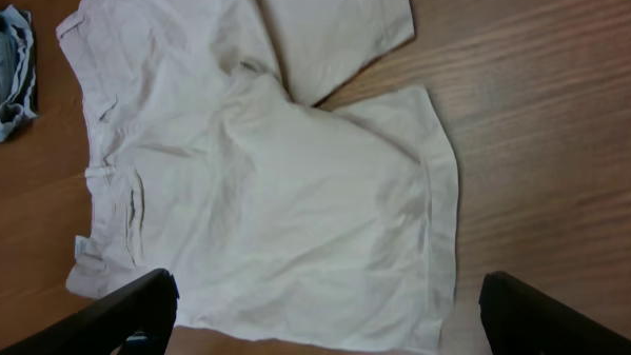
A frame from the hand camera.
The lateral offset of the cloth at pixel (282, 198) from the gripper fingertips is 5.3 centimetres to the left.
